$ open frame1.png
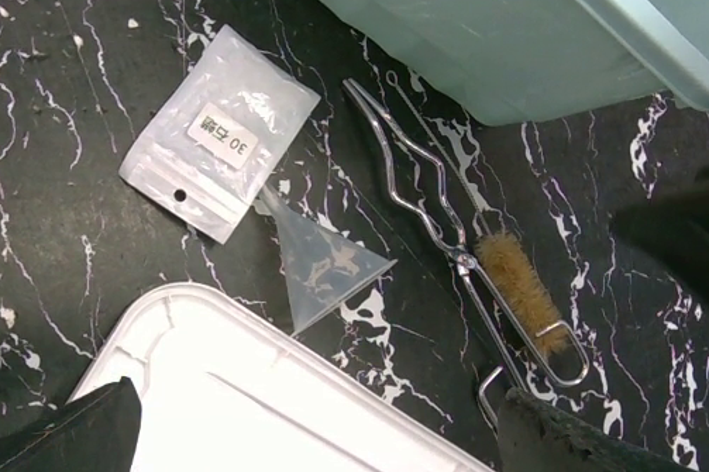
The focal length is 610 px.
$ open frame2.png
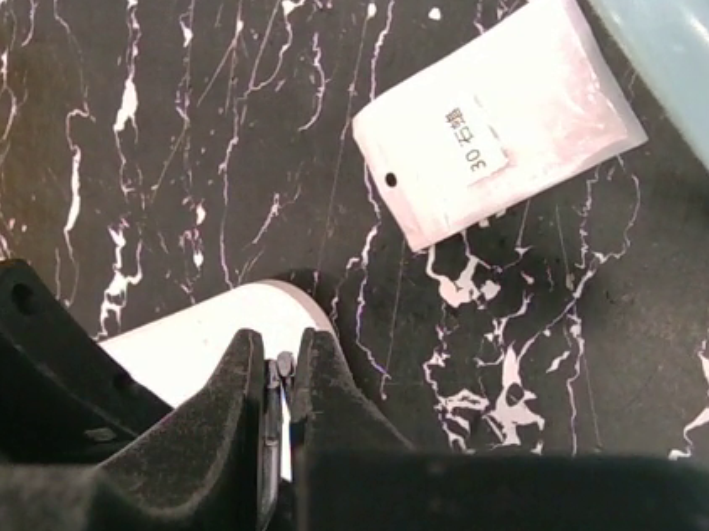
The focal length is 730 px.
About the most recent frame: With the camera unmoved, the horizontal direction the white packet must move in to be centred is left.
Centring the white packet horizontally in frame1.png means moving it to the right.
